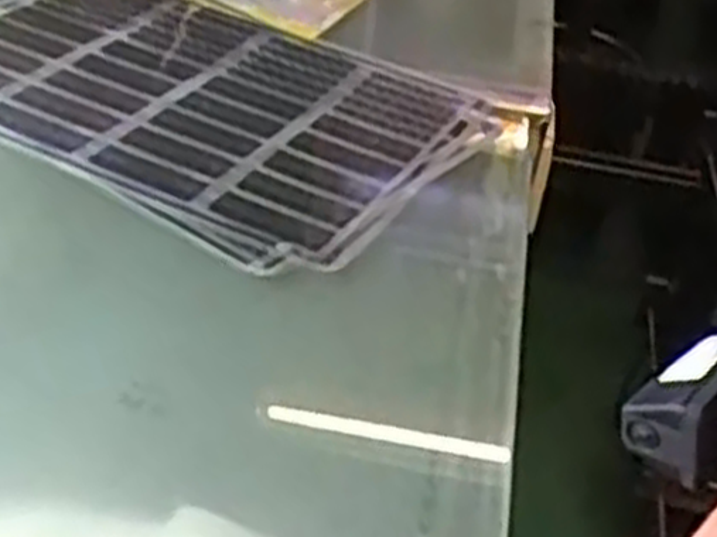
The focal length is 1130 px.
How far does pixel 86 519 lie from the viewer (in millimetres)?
432

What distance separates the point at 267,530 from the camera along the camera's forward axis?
44.3cm

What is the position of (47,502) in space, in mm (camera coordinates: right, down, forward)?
(-123, 92, 436)

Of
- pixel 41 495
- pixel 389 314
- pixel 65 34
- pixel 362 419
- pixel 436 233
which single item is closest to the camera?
pixel 41 495

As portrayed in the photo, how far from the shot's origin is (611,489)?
5.090 feet

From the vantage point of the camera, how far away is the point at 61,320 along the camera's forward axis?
0.516 m

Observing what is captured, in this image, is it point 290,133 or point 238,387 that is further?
point 290,133

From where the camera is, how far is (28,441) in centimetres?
45.9

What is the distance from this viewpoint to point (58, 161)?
64.1 cm

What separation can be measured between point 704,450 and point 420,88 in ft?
1.529

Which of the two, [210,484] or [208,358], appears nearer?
[210,484]

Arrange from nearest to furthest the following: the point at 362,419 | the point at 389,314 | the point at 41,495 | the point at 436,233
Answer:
the point at 41,495, the point at 362,419, the point at 389,314, the point at 436,233

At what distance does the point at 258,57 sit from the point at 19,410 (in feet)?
1.284

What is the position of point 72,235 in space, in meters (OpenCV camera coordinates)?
(-0.149, -0.017, 0.580)

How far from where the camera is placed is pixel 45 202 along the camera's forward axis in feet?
1.970

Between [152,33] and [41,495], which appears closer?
[41,495]

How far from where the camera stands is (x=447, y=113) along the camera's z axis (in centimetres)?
74.7

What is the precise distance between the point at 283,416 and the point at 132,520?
0.086 meters

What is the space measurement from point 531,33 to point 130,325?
478mm

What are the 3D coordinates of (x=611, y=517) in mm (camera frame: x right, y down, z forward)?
(341, 337, 1538)

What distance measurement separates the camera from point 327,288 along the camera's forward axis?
57.4 cm

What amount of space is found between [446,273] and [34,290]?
216mm

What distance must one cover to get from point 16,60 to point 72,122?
0.093m
